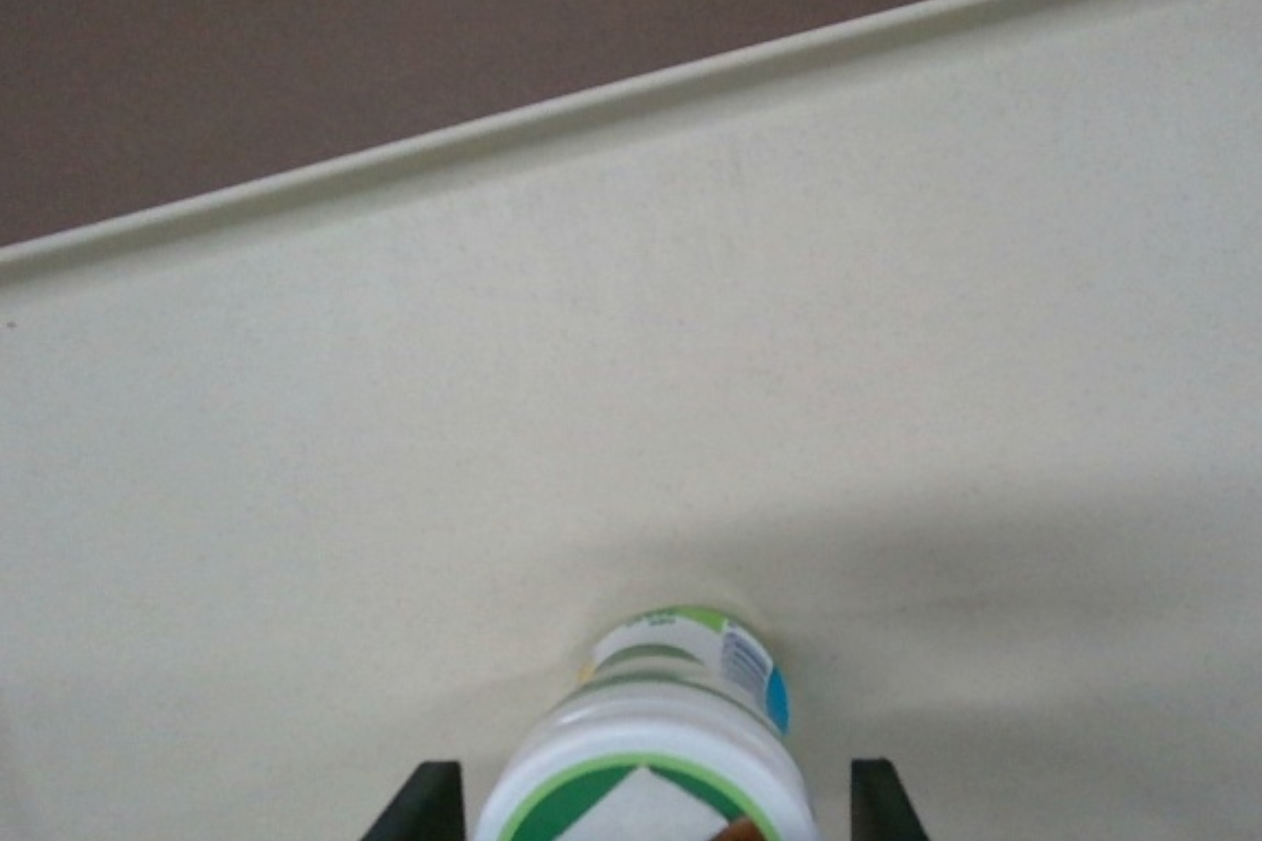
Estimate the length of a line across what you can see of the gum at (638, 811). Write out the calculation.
Physical size ≈ 5.1 cm
Edge pixels: (481, 811), (810, 811)
Size in pixels = 810 − 481 = 329 px
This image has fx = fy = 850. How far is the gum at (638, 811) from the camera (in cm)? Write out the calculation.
Depth = focal length × physical size / size in pixels = 850 × 5.1 / 329 = 13.2 cm
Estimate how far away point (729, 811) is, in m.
0.129
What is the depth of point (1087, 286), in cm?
19.8
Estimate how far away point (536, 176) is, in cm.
20.2
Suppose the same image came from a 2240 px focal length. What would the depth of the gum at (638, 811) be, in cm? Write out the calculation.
Depth = focal length × physical size / size in pixels = 2240 × 5.1 / 329 = 34.7 cm
